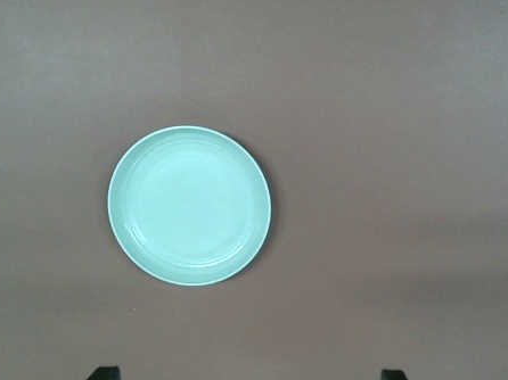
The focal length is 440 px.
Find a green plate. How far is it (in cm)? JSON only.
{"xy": [188, 204], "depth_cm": 55.5}
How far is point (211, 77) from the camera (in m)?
0.527
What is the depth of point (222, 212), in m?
0.556
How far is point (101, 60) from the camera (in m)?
0.524
